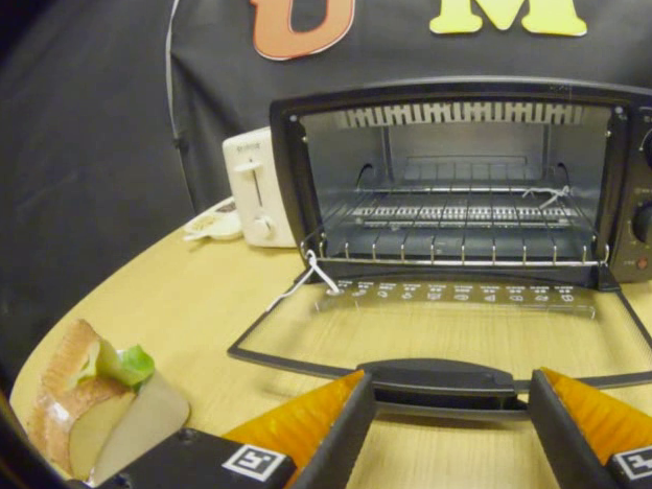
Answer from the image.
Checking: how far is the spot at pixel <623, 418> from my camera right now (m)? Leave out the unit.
0.065
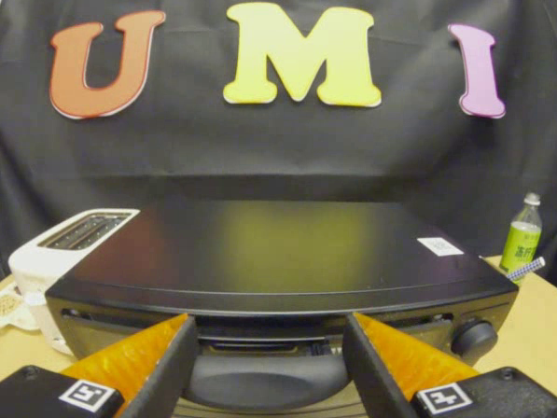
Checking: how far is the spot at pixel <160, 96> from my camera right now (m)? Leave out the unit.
0.571
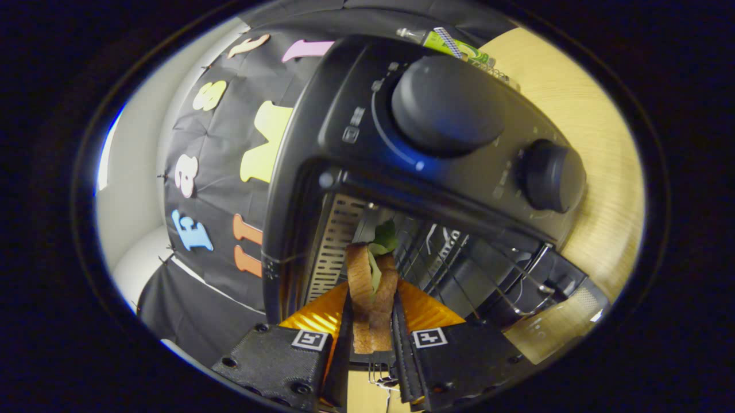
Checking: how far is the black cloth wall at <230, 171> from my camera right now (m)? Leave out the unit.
0.587
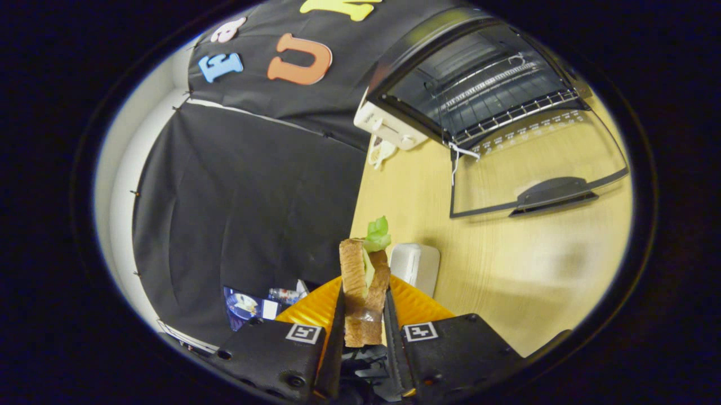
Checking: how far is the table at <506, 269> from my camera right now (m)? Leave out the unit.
0.170
